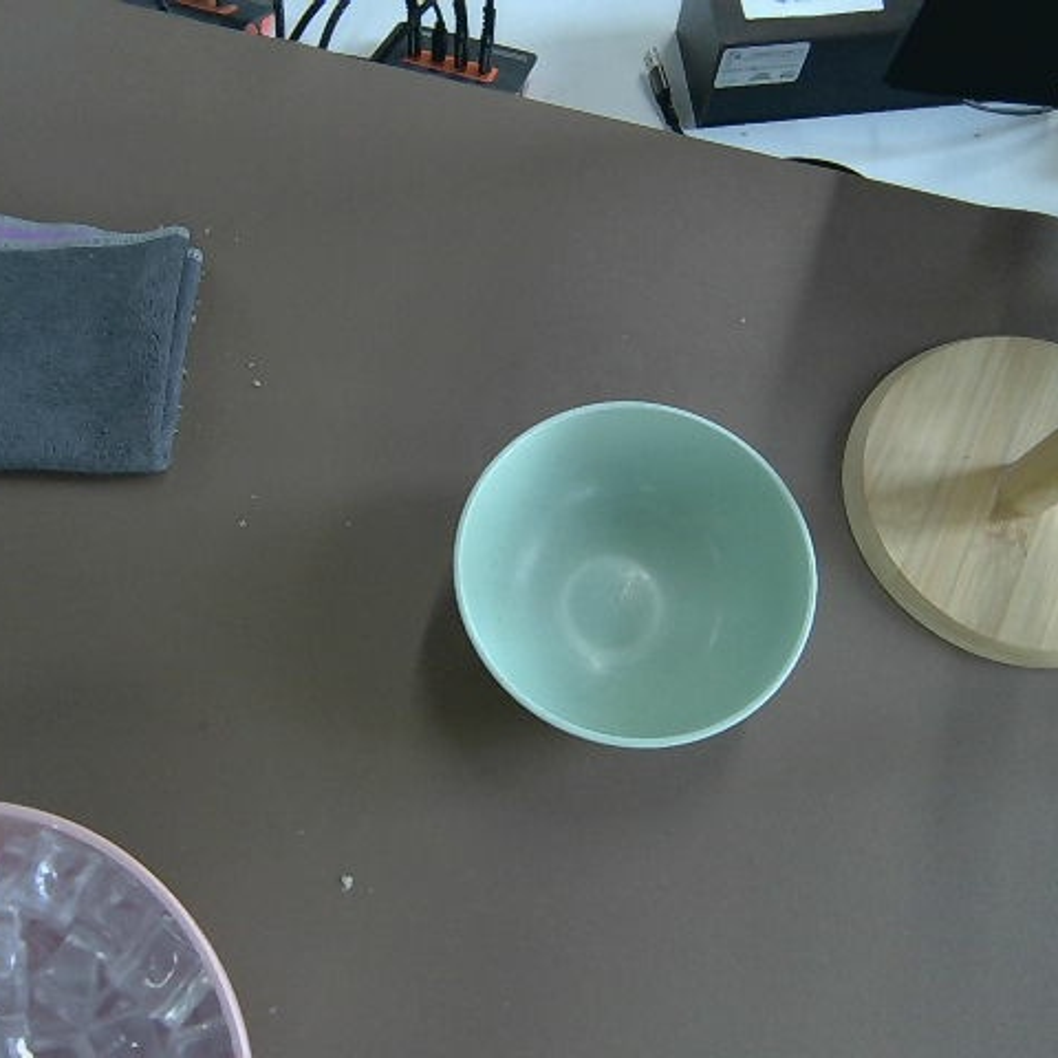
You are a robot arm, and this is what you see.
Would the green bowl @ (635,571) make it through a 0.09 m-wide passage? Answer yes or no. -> no
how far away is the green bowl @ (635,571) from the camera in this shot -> 42.7 cm from the camera.
